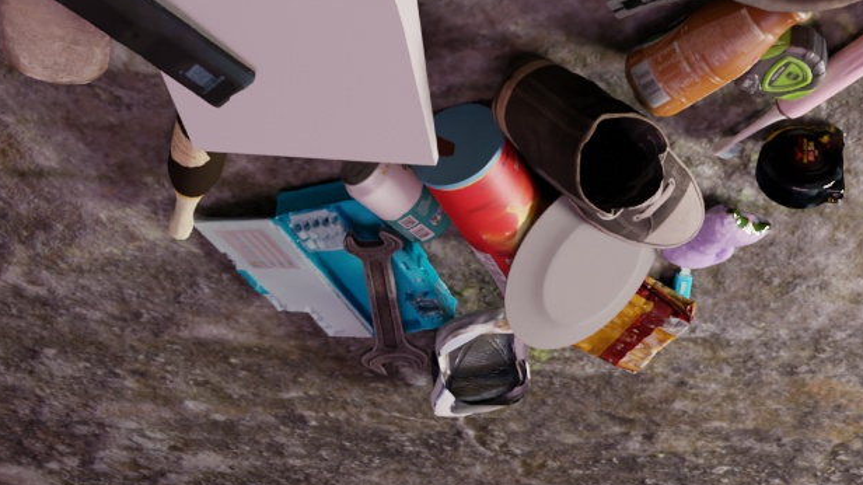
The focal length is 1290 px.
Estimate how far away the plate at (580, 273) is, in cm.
112.5
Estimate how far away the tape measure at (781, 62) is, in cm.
97.2
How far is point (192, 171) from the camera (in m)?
1.066
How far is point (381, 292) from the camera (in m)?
1.225
